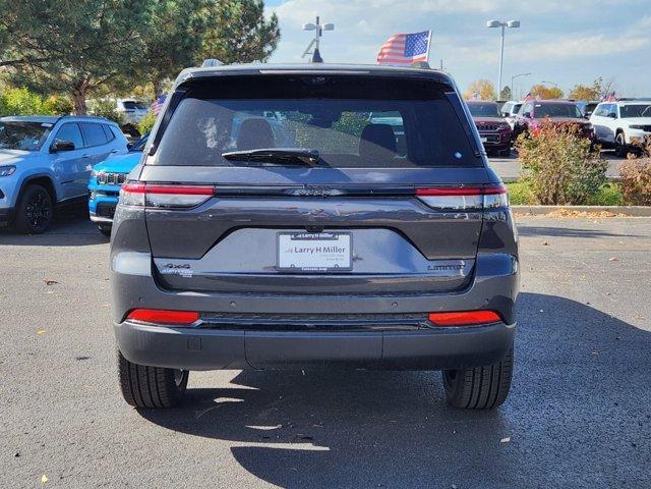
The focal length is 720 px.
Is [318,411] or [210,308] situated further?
[318,411]

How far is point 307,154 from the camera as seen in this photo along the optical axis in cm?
325

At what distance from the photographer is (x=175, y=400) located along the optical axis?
4086mm

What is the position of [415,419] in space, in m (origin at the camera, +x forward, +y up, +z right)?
(4.04, -0.98, 0.51)

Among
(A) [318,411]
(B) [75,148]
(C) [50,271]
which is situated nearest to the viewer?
(A) [318,411]

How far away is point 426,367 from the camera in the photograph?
333cm

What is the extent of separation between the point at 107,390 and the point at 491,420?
232 cm

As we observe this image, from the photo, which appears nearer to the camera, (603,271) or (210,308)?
(210,308)

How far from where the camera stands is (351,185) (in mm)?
3186

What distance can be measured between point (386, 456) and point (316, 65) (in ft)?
6.41

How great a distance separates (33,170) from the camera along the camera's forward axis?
34.6 feet

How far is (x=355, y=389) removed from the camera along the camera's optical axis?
4516mm

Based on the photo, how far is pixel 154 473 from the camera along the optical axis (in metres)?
3.38

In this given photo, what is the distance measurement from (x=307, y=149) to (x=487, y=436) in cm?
180

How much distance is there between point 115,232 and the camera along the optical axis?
3.38 metres

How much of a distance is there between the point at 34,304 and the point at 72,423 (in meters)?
3.00

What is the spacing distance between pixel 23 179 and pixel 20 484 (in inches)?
315

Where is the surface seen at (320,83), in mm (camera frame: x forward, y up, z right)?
(3438, 771, -22)

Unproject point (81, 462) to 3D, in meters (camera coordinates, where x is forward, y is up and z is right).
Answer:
(3.48, -1.05, -1.18)

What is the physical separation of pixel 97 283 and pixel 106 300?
769mm

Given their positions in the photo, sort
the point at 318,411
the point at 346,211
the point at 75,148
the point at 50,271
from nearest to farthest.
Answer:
the point at 346,211 < the point at 318,411 < the point at 50,271 < the point at 75,148

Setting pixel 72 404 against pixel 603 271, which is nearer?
pixel 72 404

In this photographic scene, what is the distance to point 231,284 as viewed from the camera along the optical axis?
322 centimetres
